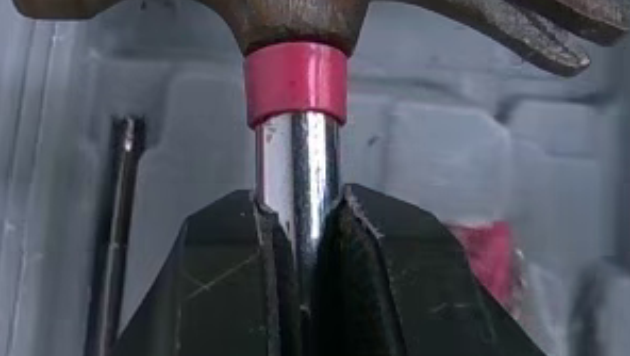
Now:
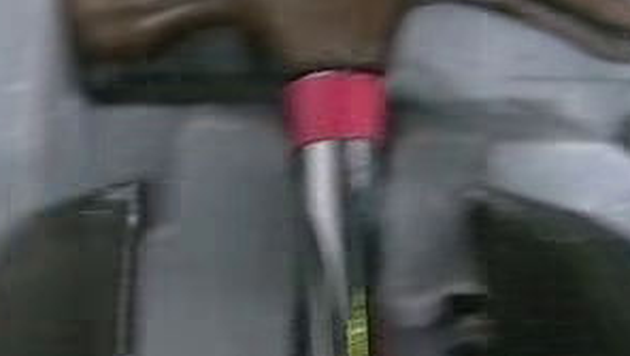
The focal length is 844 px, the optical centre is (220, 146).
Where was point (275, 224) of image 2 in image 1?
[237, 154]
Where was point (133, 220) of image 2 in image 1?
[128, 147]
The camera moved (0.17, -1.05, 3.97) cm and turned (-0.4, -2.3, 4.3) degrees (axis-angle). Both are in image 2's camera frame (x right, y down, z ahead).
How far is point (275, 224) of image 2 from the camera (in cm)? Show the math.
Match in image 1: (237, 154)
Lens distortion: small
Corrected for the turn = (237, 154) rotated by (0.4, 2.3, -4.3) degrees = (271, 146)
Disparity in y = 146 - 224 = -78 px
Pixels from centre = 146 - 146 = 0 px
Depth = (focal length × move down - pixels from centre × move ahead) / disparity = (844 × (-1.05) - 0 × 3.97) / (-78) = (-886.2 - 0) / (-78) = -886.2 / (-78) = 11.4 cm
